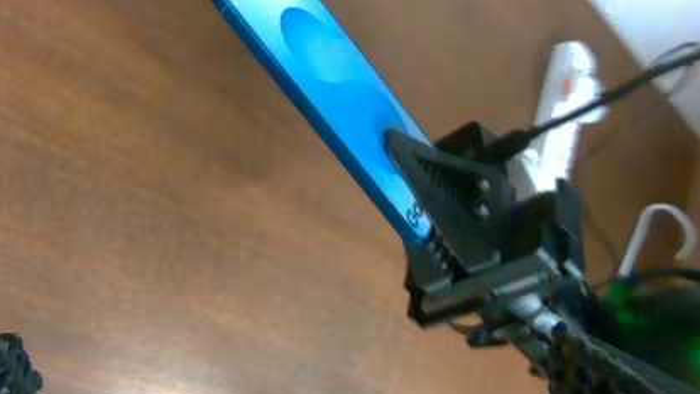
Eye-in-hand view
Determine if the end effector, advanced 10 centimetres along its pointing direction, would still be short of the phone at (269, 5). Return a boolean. True
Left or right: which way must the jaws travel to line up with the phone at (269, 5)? Left
